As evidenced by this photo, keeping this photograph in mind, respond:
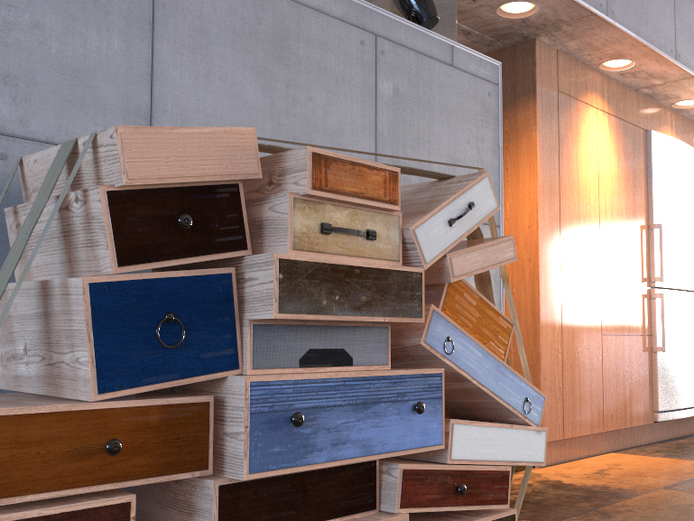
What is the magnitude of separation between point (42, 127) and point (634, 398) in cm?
473

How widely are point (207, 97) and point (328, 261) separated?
1003 mm

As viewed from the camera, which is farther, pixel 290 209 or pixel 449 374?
pixel 449 374

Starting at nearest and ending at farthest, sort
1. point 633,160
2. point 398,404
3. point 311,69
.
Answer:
point 398,404 < point 311,69 < point 633,160

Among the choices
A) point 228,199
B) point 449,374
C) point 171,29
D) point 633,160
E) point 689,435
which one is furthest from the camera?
point 689,435

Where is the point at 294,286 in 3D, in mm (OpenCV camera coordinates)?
(-120, 61, 1855)

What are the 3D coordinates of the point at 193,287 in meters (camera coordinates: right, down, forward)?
(-0.34, 0.06, 1.79)

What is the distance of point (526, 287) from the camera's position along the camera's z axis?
497 centimetres

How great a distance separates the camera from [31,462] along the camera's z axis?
1517 millimetres

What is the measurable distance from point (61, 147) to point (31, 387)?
1.75 feet

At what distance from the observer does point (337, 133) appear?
3091 millimetres

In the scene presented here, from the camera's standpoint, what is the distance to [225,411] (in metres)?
1.84

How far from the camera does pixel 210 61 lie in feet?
8.86

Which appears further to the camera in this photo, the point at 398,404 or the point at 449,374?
the point at 449,374

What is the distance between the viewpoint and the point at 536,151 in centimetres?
500

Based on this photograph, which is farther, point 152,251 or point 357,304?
point 357,304

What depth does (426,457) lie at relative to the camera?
7.64ft

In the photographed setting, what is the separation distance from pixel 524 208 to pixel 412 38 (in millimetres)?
1903

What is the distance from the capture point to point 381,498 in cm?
213

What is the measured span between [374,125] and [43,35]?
1.33 m

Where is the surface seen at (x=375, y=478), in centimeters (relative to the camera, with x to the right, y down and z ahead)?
(8, 58, 212)

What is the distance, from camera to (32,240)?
1.90 metres

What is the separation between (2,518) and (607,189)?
4937mm
